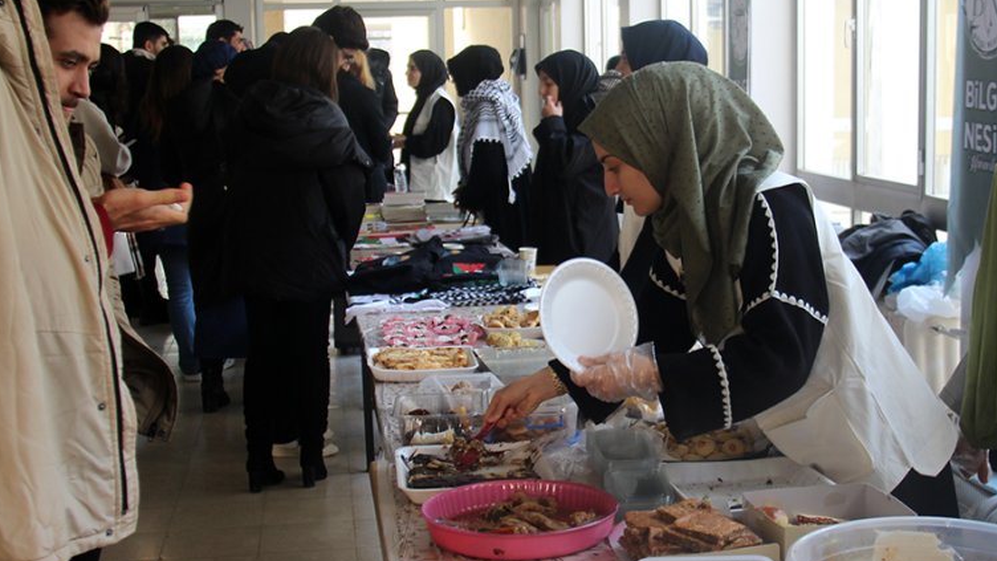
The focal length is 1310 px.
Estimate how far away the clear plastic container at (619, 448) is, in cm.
226.4
